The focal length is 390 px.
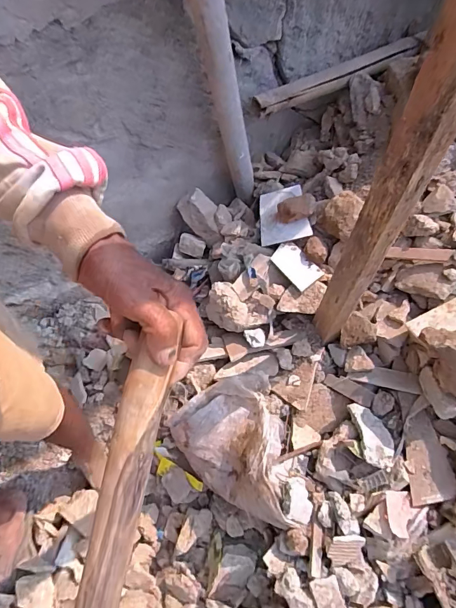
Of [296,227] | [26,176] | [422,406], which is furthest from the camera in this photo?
[296,227]

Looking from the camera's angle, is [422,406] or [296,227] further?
[296,227]

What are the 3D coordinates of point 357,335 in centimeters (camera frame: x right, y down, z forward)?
(27.7, 6.8, 83.8)

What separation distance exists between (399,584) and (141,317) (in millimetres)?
716

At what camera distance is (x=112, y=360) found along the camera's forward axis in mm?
1038

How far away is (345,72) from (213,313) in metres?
0.736

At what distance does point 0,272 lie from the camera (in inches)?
37.92

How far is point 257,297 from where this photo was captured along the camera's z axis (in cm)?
93.5

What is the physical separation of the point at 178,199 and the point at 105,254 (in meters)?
0.836

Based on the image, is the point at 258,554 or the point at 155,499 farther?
the point at 155,499

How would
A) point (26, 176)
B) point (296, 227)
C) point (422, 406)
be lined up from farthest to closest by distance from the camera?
point (296, 227)
point (422, 406)
point (26, 176)

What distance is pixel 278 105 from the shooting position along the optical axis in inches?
37.60

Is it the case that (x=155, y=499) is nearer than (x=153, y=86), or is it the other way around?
(x=153, y=86)

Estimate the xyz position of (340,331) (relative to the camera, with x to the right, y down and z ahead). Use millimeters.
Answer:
(254, 61, 884)

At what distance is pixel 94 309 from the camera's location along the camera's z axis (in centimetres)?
116.4

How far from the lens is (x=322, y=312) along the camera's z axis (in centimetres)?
85.1

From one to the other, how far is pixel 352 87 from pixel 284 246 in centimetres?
48.4

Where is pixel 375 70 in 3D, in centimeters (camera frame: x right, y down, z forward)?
(41.2, -65.0, 107.9)

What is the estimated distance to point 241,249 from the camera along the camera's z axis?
1007mm

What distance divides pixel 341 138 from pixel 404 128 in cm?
70.8

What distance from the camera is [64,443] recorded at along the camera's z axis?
87.6 centimetres

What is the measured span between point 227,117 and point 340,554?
91.0cm

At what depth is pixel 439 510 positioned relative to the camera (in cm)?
68.4
